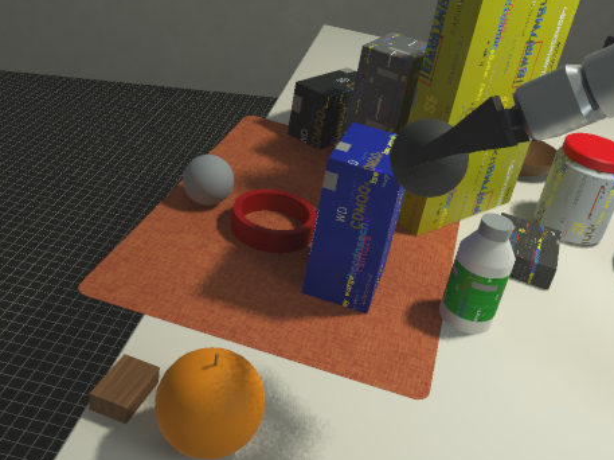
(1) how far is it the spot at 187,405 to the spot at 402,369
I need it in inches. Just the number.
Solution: 8.8
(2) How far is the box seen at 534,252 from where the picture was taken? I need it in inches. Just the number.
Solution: 31.0
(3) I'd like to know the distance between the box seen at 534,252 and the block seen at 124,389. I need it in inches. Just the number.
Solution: 18.4
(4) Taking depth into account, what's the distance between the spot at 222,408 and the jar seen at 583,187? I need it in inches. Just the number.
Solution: 21.3
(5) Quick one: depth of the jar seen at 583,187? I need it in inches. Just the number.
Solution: 32.7
